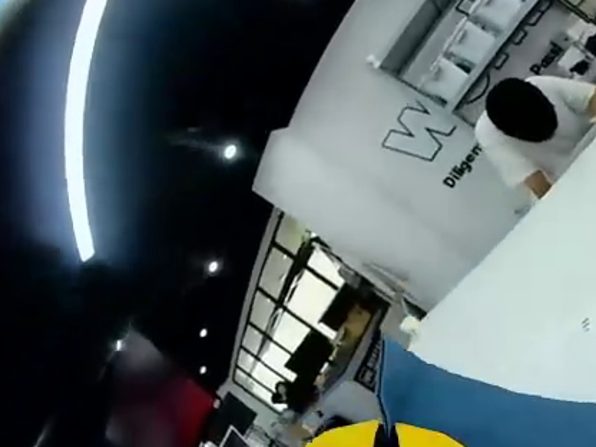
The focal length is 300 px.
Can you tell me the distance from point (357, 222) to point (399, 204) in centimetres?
45.1

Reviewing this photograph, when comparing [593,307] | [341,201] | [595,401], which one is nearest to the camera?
[595,401]

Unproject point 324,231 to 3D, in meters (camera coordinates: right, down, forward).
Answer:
(0.277, 0.083, 3.156)

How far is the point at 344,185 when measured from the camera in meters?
2.960

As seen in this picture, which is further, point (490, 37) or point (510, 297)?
point (490, 37)

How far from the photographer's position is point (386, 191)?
9.201 ft

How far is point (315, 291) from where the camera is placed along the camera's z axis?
182.39 inches

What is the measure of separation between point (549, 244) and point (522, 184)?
515mm

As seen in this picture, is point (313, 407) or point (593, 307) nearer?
point (593, 307)

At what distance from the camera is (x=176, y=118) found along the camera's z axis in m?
2.497

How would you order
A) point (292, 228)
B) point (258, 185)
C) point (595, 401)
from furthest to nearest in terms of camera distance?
1. point (292, 228)
2. point (258, 185)
3. point (595, 401)

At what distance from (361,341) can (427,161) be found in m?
1.741

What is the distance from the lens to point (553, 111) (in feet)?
2.198

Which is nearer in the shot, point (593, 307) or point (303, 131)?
point (593, 307)

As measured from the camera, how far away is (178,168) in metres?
2.844

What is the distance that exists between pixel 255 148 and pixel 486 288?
9.901ft

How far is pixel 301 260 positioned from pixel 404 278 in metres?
2.018

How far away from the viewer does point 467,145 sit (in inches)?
92.29

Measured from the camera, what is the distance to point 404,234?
9.064 feet

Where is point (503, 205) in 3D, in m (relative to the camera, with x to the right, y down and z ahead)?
(1.807, -0.236, 2.265)

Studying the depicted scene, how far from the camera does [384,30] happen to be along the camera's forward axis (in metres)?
2.348

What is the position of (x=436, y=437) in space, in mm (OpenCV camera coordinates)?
(42, 69, 72)

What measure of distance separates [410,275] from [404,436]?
292.0 centimetres
